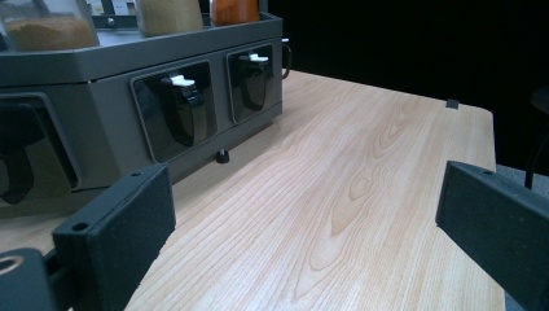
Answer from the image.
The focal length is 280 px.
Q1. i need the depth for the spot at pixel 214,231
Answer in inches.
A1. about 8.6 inches

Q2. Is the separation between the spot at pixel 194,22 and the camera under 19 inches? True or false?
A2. true

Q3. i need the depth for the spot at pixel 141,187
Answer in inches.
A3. about 3.0 inches

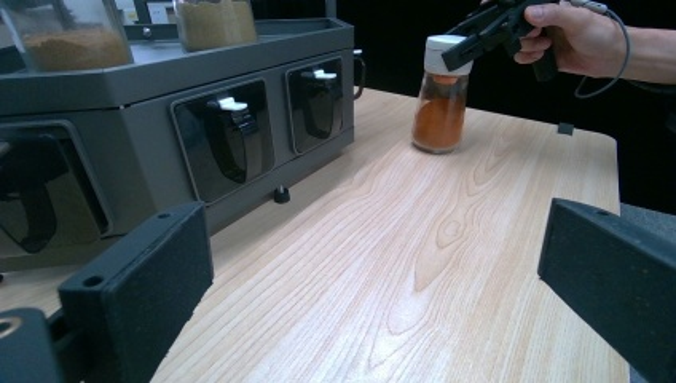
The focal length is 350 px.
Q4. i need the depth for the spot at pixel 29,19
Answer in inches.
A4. about 6.6 inches

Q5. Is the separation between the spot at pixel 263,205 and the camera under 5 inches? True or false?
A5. false

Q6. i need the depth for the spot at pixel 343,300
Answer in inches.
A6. about 8.4 inches

